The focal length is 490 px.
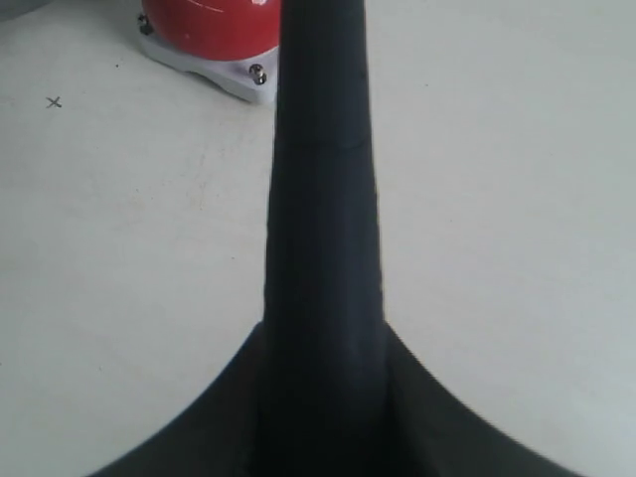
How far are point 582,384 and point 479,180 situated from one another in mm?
125

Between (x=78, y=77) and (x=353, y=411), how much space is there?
28.8cm

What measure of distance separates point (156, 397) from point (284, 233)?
219mm

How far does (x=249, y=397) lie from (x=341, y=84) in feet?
0.187

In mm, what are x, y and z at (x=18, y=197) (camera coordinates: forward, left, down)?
(283, 170, -13)

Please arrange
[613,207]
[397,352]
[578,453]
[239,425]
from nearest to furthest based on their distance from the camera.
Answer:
1. [239,425]
2. [397,352]
3. [578,453]
4. [613,207]

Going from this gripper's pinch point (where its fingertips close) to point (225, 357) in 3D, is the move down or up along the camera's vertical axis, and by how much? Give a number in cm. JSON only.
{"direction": "down", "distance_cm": 4.2}

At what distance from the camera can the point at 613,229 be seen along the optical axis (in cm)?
28.5

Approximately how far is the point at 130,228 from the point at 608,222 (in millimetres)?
275

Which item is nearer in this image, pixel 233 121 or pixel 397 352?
pixel 397 352

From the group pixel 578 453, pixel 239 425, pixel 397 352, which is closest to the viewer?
pixel 239 425

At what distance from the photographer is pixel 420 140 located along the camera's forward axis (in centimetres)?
29.2

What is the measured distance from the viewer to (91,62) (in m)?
0.297

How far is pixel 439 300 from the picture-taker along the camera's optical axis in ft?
0.908

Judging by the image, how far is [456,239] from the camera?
0.927 feet

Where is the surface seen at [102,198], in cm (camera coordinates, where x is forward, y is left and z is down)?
(28.3, 12.3, -1.2)

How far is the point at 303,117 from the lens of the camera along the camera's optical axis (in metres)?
0.089

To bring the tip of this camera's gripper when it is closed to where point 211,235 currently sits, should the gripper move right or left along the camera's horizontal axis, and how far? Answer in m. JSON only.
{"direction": "left", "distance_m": 0.062}

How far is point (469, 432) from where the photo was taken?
70mm

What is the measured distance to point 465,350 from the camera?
0.272 m

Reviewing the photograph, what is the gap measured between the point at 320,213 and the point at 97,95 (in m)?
0.257

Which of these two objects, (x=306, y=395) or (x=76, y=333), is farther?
(x=76, y=333)

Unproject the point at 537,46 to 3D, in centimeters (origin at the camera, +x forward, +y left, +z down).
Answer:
(30.4, -13.6, -10.7)

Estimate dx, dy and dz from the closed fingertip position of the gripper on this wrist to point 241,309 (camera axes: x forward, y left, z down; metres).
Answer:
(0.154, 0.043, 0.017)

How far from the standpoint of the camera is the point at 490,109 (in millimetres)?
296

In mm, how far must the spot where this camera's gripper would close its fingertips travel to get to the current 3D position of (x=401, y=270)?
166
